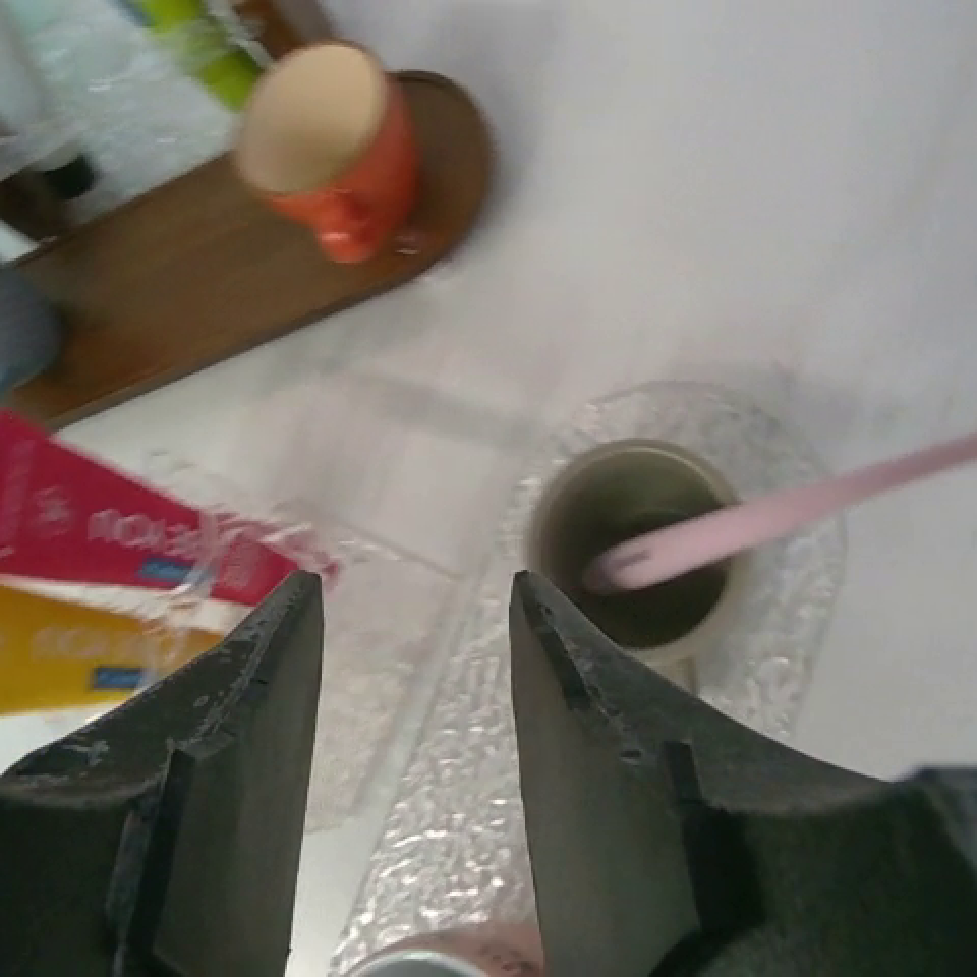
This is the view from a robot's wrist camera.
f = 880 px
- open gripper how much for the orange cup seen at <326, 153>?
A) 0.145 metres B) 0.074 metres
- B
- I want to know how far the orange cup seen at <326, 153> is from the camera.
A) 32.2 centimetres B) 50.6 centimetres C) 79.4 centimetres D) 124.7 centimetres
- A
